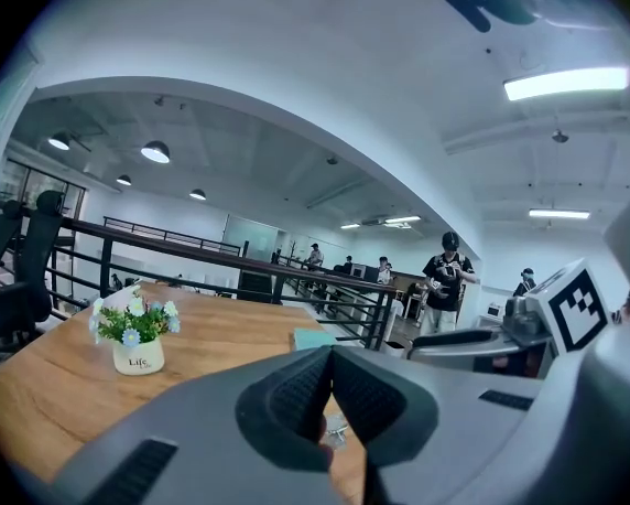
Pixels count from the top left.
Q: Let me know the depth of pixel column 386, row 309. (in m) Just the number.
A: 1.66
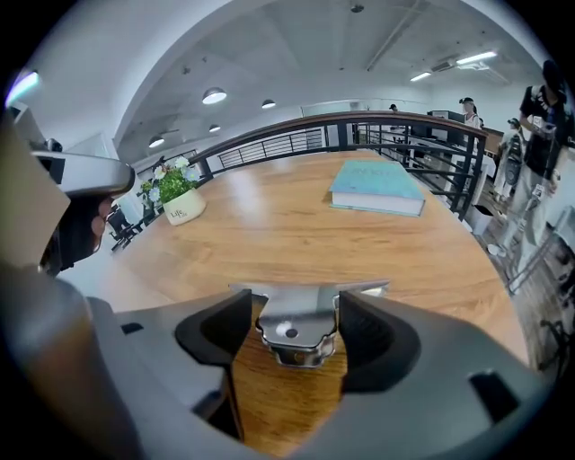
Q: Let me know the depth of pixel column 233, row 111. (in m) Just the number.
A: 4.08
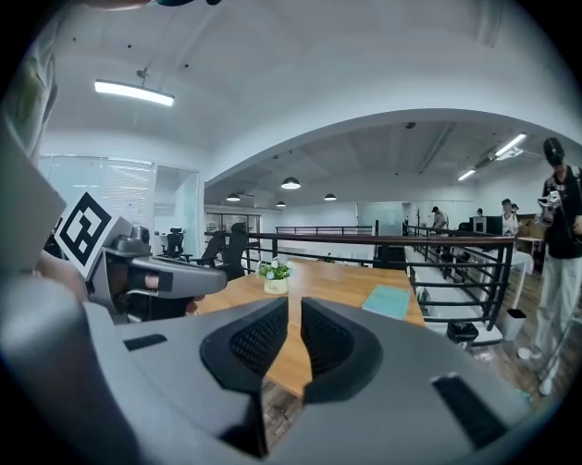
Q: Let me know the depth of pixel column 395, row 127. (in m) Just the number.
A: 2.27
